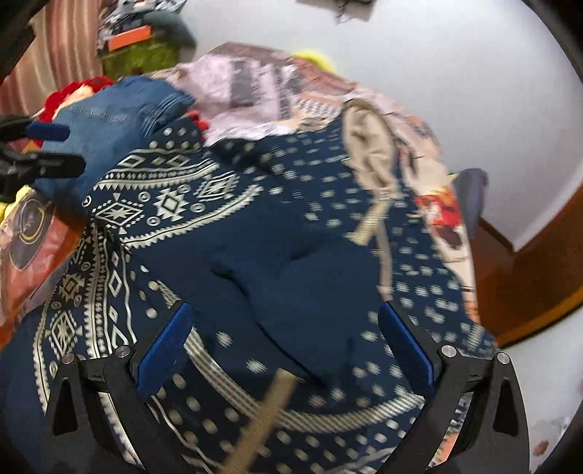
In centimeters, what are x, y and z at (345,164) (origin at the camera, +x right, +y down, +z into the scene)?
(8.0, -10.0, 27.3)

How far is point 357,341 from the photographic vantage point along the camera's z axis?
185 mm

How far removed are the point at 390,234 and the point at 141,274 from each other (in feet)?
0.820

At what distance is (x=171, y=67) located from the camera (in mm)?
1134

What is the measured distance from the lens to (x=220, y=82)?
1.321 feet

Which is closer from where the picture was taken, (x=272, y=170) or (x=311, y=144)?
(x=272, y=170)

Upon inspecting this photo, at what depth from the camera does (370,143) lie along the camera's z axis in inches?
13.57

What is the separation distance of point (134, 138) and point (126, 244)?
0.154m

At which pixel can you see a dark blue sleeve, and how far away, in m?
(292, 284), 0.195 m

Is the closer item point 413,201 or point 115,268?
point 115,268

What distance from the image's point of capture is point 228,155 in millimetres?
263

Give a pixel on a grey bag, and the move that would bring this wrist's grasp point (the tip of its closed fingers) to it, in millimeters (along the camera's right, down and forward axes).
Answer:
[474,197], offset (1128, -297, 830)

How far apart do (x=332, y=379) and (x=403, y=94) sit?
4.569 feet

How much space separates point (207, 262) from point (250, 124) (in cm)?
36.2

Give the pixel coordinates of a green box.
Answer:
[146,55]

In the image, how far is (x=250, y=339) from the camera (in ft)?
0.533

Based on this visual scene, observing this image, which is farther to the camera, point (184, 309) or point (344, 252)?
point (344, 252)

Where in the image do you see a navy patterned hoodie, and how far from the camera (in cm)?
(255,226), 21.2 cm

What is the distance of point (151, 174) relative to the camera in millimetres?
196

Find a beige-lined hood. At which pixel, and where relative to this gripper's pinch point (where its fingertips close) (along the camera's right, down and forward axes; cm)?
[368,146], offset (14.4, -20.0, 21.4)

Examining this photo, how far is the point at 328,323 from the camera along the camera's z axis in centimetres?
18.6

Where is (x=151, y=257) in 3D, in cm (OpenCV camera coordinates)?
(-11.4, 1.4, 16.9)
